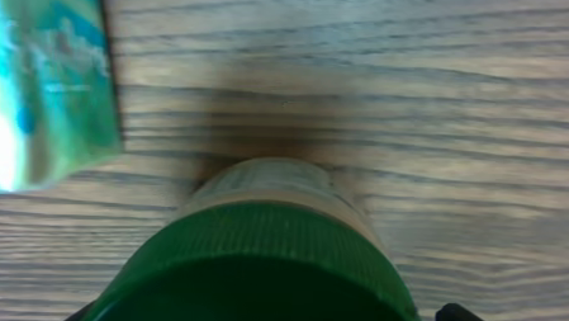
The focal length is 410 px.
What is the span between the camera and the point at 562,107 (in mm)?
137

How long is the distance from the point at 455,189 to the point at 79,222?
134 millimetres

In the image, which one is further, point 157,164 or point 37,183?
point 157,164

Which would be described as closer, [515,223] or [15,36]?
[15,36]

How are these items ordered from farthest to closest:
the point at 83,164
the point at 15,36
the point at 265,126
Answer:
the point at 265,126
the point at 83,164
the point at 15,36

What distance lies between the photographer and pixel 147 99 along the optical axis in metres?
0.14

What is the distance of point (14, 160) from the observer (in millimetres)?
95

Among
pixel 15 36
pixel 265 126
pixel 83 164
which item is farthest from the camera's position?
pixel 265 126

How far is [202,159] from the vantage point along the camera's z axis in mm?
143

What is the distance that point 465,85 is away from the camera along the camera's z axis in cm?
13.7

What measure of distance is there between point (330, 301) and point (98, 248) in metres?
0.12

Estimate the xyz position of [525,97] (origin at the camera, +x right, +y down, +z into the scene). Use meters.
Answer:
(0.081, -0.021, 0.137)

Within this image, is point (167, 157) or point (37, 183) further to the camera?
point (167, 157)

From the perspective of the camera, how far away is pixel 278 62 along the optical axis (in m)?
0.14

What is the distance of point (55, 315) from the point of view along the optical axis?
15.3 cm

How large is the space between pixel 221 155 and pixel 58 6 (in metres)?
0.06

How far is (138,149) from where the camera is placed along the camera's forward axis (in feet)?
0.47

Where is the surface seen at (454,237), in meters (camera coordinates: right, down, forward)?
(0.061, 0.028, 0.146)

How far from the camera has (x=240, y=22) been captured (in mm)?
135

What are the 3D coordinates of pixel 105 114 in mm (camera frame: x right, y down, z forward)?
(-56, -14, 129)

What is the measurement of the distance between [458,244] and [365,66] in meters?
0.07

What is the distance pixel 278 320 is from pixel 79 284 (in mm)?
119
